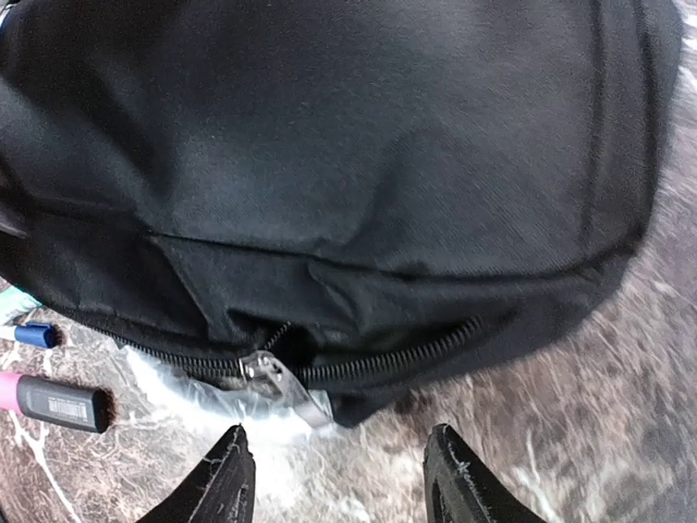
checking depth order, the surface at (402,234) or the surface at (610,454) nearer the camera? Reply in plain English. -> In the depth comparison of the surface at (402,234) and the surface at (610,454), the closer one is the surface at (402,234).
how far away is the surface at (541,232) from the camera in this shot
Reply in plain English. -> Measured from the camera, the surface at (541,232) is 88 mm away.
Can you tell if the surface at (426,339) is more than 50 mm away from the camera? -> yes
Please tell me the depth of the surface at (107,437) as seen from the camera. Reply in plain English. -> From the lens, the surface at (107,437) is about 161 mm away.
